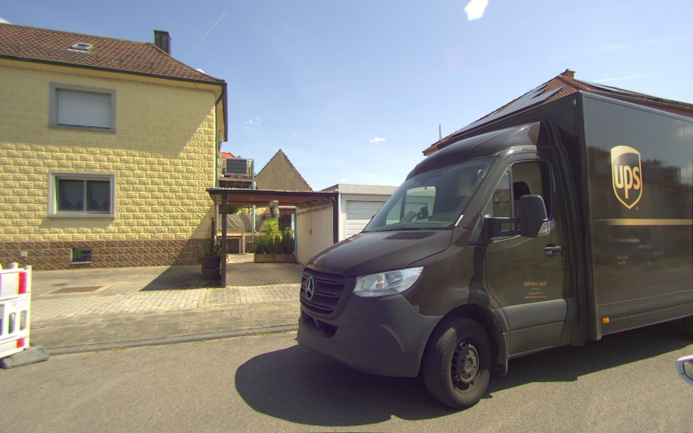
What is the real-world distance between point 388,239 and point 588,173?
2154 mm

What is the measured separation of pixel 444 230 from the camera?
3246 millimetres

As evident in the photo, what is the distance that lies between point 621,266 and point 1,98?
1650 cm

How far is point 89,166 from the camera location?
1219 centimetres

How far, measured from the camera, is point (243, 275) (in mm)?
10118

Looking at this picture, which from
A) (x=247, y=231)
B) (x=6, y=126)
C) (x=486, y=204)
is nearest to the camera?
(x=486, y=204)

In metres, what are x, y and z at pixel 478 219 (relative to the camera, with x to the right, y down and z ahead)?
(1.15, 0.00, 3.17)

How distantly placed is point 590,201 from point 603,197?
20 cm

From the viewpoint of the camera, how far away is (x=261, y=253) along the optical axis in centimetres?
1429

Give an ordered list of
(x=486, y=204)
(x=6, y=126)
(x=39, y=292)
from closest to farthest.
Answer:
1. (x=486, y=204)
2. (x=39, y=292)
3. (x=6, y=126)

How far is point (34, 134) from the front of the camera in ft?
38.4

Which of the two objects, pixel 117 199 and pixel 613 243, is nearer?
pixel 613 243

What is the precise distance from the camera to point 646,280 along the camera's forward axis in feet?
13.3

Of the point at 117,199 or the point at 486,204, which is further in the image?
the point at 117,199

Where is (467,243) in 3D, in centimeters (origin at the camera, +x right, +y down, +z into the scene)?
(102, 21, 307)

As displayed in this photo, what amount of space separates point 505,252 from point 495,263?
13cm

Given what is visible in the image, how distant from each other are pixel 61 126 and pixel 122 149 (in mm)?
1887

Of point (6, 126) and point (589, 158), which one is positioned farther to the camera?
point (6, 126)

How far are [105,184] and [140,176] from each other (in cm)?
120

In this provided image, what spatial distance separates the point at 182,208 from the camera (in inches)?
520

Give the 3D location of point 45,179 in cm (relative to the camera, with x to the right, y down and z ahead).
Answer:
(-1007, -126, 1178)

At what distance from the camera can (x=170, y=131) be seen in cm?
1303

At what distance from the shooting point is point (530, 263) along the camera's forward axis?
130 inches
